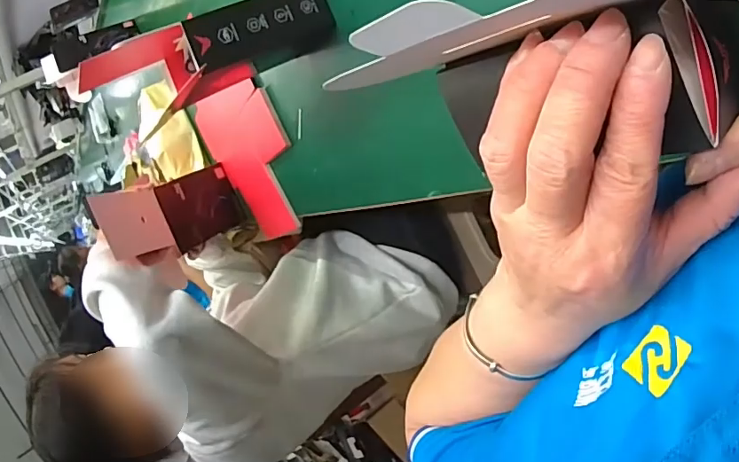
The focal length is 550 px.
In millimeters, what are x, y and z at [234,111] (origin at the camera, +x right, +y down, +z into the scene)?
(-207, -169, 785)

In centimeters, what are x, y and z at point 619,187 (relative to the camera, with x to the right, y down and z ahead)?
(7.3, -1.2, 14.8)

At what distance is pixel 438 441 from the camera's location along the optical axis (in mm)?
310

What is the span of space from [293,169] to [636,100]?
0.639m

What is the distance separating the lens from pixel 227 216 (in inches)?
35.99

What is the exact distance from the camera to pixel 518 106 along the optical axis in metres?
0.154

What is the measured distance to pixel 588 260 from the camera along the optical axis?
163mm

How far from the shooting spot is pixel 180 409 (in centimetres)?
57.6

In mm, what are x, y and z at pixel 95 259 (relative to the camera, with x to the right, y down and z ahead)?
(-354, 48, 631)

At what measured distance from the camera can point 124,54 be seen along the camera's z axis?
43.6 centimetres

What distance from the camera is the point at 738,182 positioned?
15.3cm

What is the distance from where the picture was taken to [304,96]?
0.638 meters

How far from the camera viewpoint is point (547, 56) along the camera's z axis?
0.148 meters

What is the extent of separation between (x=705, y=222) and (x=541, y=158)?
0.072 meters
